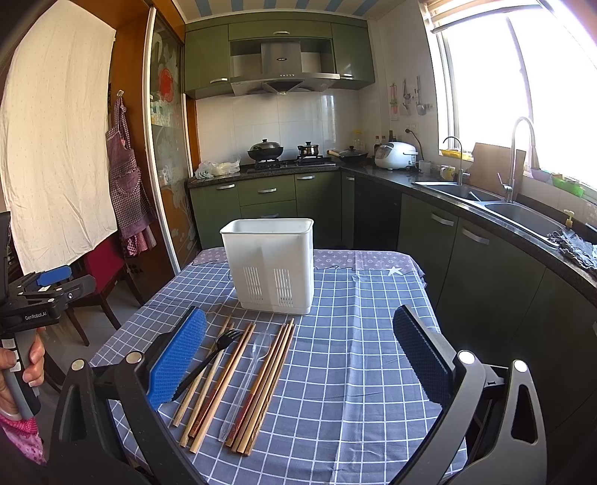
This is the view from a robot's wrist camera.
Prompt: Estimate the distance from the camera to the spot at column 154, row 296. Measure in m. Tell me briefly.
Response: Its depth is about 0.47 metres.

Prompt: Between the spot at column 154, row 296 and the spot at column 322, row 206, what's the distance in m? Tell me briefly.
Response: Just about 1.67 metres.

Prompt: Report the depth value at the spot at column 360, row 123. Measure in m. Tell me briefly.
Response: Roughly 2.18 metres from the viewpoint.

Prompt: How far does the spot at column 322, row 206 lie from the point of view of this shot in m? Tell me briefly.
Response: Maybe 1.97 metres.

Prompt: For this image, determine the depth of the spot at column 303, row 206. Measure in m. Tell me briefly.
Response: 1.94 metres, roughly.

